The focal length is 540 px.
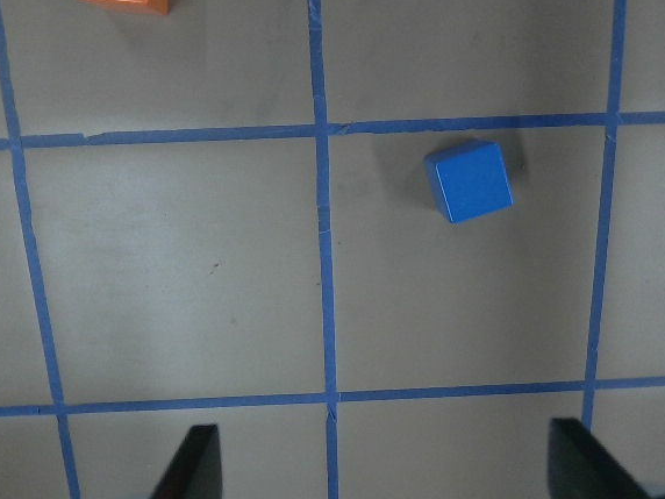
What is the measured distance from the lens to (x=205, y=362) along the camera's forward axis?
0.488 m

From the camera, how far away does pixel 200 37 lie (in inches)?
16.46

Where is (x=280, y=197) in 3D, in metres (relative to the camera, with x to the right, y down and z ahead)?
(-0.043, -0.044, 0.451)

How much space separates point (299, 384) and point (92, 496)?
0.753ft

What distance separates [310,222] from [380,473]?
25.3 cm

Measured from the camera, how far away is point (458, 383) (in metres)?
0.496

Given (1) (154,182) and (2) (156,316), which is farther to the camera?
(2) (156,316)

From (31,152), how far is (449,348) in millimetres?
389

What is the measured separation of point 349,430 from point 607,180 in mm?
318

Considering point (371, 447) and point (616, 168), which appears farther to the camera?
point (371, 447)

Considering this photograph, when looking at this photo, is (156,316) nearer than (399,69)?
No

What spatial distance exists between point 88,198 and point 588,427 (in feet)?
1.622

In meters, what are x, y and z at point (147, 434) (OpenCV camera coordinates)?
(-0.171, 0.171, 0.505)

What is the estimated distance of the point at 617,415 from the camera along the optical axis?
0.507 meters

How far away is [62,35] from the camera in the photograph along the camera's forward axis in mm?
417

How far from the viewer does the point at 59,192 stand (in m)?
0.447

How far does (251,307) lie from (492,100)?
0.873 ft

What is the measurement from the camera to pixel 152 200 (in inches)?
17.71

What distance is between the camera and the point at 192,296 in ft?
1.547

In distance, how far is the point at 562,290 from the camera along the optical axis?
18.67 inches

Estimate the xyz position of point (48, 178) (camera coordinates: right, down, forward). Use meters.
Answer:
(-0.232, -0.058, 0.444)

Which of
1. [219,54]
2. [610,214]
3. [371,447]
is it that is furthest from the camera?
[371,447]

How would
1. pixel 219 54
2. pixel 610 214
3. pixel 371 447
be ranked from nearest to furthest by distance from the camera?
pixel 219 54, pixel 610 214, pixel 371 447
